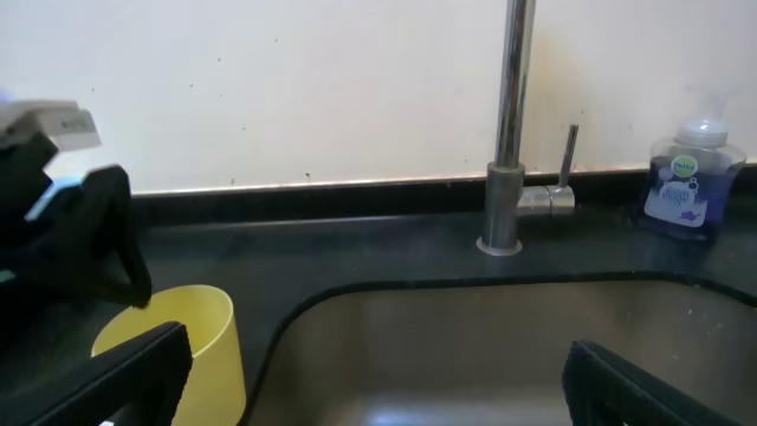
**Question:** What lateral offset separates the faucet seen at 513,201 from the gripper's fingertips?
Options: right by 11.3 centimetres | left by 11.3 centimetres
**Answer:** right by 11.3 centimetres

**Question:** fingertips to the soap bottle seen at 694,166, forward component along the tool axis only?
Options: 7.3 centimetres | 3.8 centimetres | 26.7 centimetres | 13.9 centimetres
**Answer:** 26.7 centimetres

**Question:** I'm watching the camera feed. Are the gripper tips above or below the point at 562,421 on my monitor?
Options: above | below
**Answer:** above

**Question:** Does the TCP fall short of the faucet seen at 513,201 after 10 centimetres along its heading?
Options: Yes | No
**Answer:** Yes

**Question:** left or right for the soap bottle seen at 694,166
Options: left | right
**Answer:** right

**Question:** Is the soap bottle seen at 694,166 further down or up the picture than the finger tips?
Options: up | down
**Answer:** up

